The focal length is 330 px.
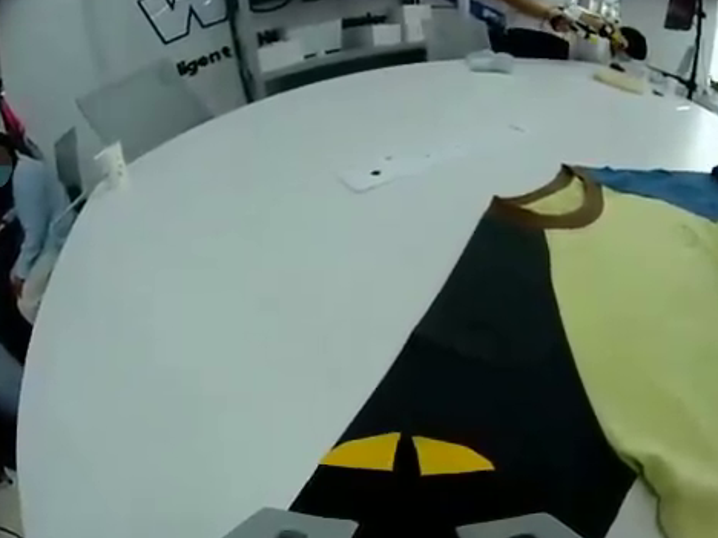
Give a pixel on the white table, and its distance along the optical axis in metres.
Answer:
[247, 278], 0.239 metres

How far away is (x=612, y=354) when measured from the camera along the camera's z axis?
13.7 cm

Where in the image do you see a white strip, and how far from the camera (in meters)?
(401, 164), 0.329 meters

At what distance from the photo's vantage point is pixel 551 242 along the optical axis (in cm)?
20.8

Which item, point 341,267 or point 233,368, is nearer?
point 233,368

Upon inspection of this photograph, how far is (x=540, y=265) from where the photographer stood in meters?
0.194

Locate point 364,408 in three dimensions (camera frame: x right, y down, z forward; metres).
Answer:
(0.001, 0.069, 0.152)

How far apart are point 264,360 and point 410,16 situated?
2375mm

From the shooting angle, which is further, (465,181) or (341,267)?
(465,181)

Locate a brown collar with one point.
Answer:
(548, 204)

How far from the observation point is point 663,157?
0.316m

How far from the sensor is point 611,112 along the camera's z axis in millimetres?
460

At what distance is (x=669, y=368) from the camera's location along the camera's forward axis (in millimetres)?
118

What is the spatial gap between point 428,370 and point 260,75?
75.01 inches

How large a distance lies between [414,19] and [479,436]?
2422 mm

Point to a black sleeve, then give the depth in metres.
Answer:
(493, 339), 0.163 metres

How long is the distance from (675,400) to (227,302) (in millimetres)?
299

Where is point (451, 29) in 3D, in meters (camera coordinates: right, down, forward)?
(0.528, -1.585, 1.645)

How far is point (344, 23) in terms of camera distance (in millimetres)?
2022

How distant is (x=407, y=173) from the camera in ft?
1.024

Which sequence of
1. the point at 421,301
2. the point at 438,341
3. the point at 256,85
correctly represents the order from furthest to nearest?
the point at 256,85 → the point at 421,301 → the point at 438,341
